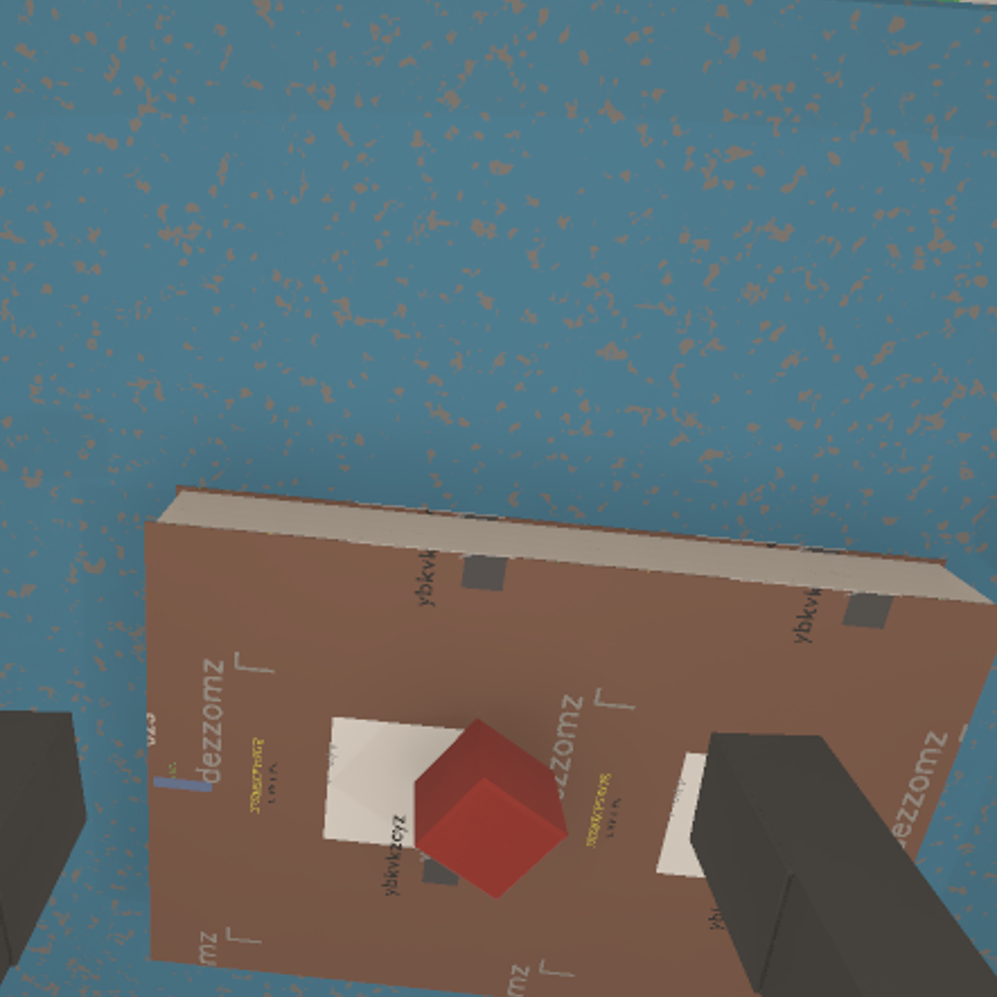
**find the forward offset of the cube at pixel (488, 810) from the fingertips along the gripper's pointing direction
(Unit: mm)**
91 mm.

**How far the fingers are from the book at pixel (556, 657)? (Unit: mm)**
144 mm from the fingertips.

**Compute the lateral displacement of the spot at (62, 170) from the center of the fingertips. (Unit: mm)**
Roughly 96 mm left for the spot at (62, 170).

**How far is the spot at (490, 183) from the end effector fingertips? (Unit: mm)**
approx 178 mm

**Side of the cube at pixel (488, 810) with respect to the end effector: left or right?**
My answer: right.

